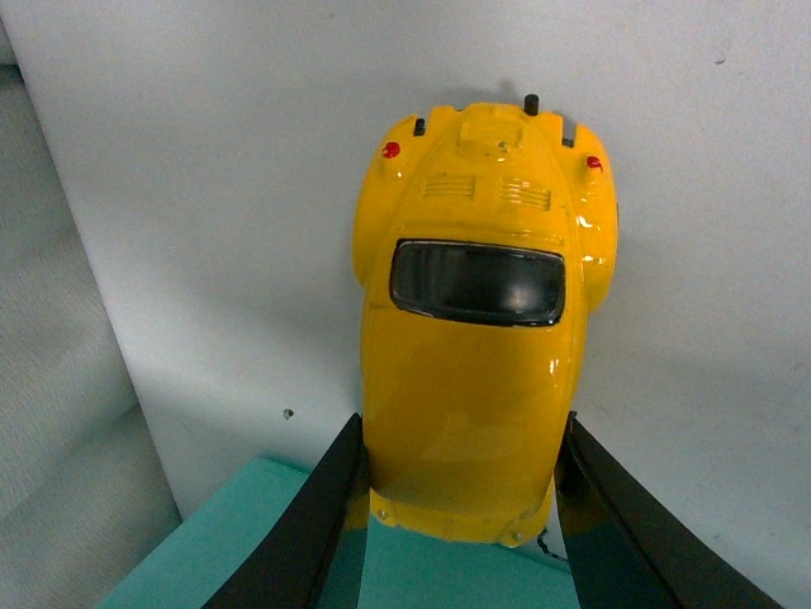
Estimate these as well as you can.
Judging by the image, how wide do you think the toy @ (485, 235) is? 3.5 cm
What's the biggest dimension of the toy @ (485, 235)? 7.8 cm
